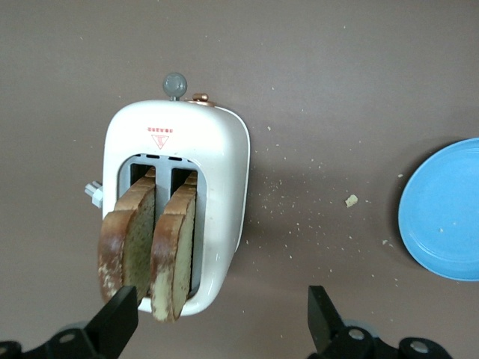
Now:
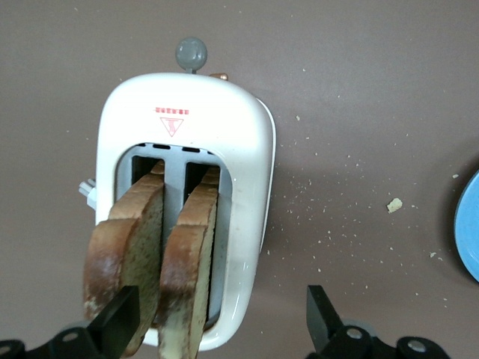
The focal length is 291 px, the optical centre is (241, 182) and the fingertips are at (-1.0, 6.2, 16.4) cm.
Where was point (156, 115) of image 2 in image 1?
[148, 133]
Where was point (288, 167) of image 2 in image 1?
[262, 170]
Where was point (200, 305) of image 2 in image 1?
[182, 275]
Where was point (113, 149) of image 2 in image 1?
[116, 159]
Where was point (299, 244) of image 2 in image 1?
[273, 234]
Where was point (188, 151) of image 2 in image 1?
[173, 160]
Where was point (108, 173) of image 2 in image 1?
[112, 177]
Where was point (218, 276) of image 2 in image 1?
[198, 256]
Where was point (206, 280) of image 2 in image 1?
[189, 258]
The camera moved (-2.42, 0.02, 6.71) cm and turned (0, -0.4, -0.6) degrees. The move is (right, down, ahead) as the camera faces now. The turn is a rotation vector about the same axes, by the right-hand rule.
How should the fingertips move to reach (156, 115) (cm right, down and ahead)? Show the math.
Match in image 1: (148, 133)
Lens distortion: small
With the camera's turn undone = (148, 133) rotated by (0, 0.4, 0.6) degrees = (151, 132)
Shift in y = 132 - 115 = 17 px
Pixels from centre = 132 - 182 = -50 px
Depth = (focal length * move down - pixels from centre * move ahead) / shift = (291 * 0.02 - (-50) * 6.71) / 17 = (5.82 - (-335.5)) / 17 = 341.32 / 17 = 20.1 cm
Right of the camera = (x - centre x) * depth / focal length = (156 - 241) * 20.1 / 291 = -5.9 cm
Down from the camera = (y - centre y) * depth / focal length = (115 - 182) * 20.1 / 291 = -4.6 cm
From the fingertips = (right, down, depth) - fingertips = (-5.9, -4.6, 20.1) - (-1.0, 6.2, 16.4) = (-4.9, -10.8, 3.7) cm
Would the fingertips close on that exact spot? no
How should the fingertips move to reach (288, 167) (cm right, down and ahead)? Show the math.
Match in image 1: (262, 170)
Lens distortion: small
With the camera's turn undone = (262, 170) rotated by (0, 0.4, 0.6) degrees = (264, 170)
Shift in x = 264 - 288 = -24 px
Pixels from centre = 264 - 241 = 23 px
Depth = (focal length * move right - pixels from centre * move ahead) / shift = (291 * (-2.42) - 23 * 6.71) / (-24) = (-704.22 - 154.33) / (-24) = -858.55 / (-24) = 35.8 cm
Right of the camera = (x - centre x) * depth / focal length = (288 - 241) * 35.8 / 291 = 5.8 cm
Down from the camera = (y - centre y) * depth / focal length = (167 - 182) * 35.8 / 291 = -1.8 cm
From the fingertips = (right, down, depth) - fingertips = (5.8, -1.8, 35.8) - (-1.0, 6.2, 16.4) = (6.8, -8.0, 19.4) cm
Would the fingertips close on that exact spot? no
